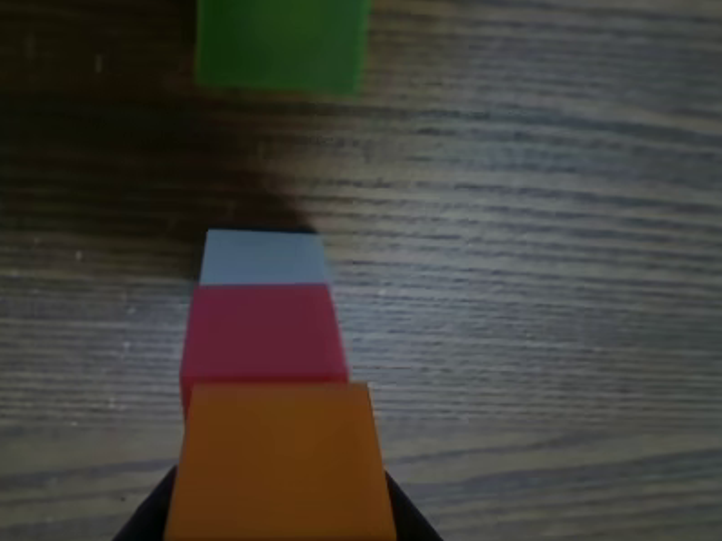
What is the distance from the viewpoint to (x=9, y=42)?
103 mm

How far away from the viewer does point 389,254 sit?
0.459ft

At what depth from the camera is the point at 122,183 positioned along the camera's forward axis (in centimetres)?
12.0

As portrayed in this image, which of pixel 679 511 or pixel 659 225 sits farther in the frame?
pixel 679 511

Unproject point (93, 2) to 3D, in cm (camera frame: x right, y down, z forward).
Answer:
(-4.9, -4.9, 10.3)

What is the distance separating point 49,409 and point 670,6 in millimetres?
168

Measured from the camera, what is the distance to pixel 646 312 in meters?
0.161

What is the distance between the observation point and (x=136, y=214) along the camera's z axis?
0.405ft

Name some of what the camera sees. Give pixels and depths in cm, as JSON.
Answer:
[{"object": "orange cube", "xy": [279, 489], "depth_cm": 6.8}, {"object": "green cube", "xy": [281, 22], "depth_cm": 8.6}, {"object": "red cube", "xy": [261, 335], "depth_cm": 9.5}, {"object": "grey cube", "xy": [257, 257], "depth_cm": 12.1}]

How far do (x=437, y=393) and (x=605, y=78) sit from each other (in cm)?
8.6

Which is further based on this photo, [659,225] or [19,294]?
[659,225]

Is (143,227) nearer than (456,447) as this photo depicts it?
Yes

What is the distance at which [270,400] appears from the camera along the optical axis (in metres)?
0.078

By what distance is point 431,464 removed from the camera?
177mm

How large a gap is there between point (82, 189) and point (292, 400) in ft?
0.240

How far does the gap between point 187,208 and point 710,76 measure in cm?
11.3

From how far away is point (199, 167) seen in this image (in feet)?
0.398

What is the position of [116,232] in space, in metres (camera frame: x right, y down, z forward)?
(-0.054, -0.009, 0.125)
